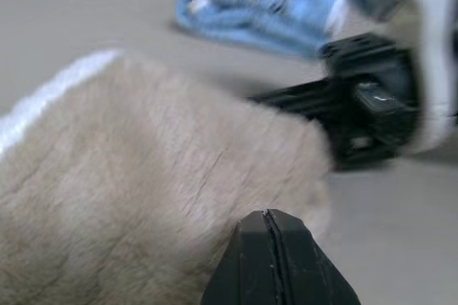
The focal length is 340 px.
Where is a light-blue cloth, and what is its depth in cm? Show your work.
Pixel: (250, 17)
Opposite edges: (175, 22), (342, 22)
Apparent span = 342 - 175 = 167 px
Actual span ≈ 15.5 cm
Depth = focal length × actual span / apparent span = 340 × 15.5 / 167 = 31.6 cm
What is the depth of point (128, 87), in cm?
12.4
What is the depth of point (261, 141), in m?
0.134
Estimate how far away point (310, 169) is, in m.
0.148
